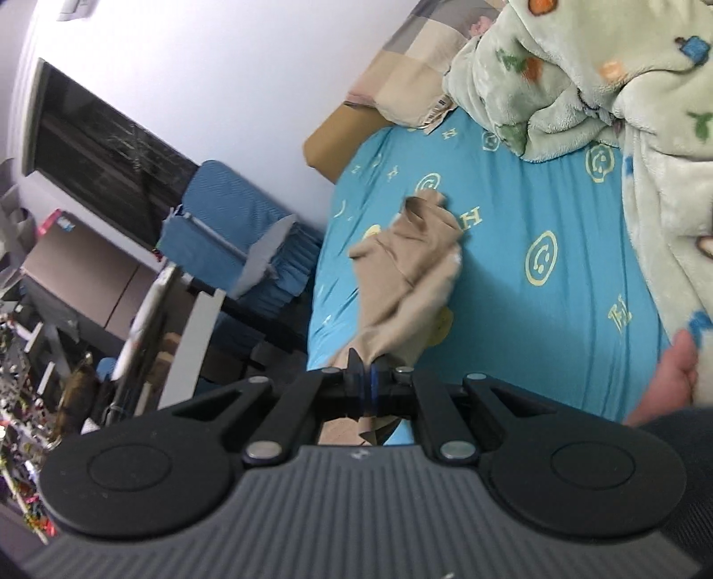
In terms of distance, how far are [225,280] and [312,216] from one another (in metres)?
0.671

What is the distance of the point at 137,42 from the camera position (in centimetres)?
96.0

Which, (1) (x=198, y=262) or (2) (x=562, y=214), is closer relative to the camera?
(2) (x=562, y=214)

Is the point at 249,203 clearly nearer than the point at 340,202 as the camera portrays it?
No

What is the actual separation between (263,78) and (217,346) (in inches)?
54.86

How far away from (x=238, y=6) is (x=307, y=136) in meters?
0.686

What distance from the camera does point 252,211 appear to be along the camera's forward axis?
157.2cm

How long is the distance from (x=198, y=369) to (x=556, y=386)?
913mm

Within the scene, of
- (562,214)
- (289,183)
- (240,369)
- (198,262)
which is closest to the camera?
(562,214)

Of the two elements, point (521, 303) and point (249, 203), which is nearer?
point (521, 303)

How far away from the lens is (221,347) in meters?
1.713

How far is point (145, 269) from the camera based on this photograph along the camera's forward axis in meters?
1.983

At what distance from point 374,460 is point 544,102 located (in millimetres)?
558

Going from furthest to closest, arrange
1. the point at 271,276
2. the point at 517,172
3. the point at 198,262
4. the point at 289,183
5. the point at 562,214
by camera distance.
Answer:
the point at 198,262, the point at 289,183, the point at 271,276, the point at 517,172, the point at 562,214

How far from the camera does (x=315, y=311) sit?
83.3 centimetres

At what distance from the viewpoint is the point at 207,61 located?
3.575 ft

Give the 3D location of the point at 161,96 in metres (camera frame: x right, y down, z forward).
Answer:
(-0.944, -0.845, 1.181)

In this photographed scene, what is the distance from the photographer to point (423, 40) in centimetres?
86.2

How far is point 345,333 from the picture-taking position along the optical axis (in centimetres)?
66.9

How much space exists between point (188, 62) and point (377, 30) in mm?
823

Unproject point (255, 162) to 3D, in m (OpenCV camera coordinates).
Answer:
(-0.505, -0.536, 1.455)

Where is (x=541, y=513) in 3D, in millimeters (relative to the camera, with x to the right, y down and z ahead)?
(28, 37, 36)

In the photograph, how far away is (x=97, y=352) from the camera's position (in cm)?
168.2
